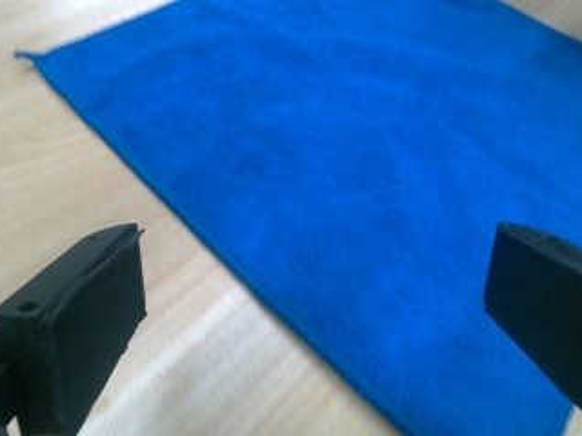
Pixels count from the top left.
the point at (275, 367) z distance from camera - 0.14 metres
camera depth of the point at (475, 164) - 0.21 metres
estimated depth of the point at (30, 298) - 0.06 metres
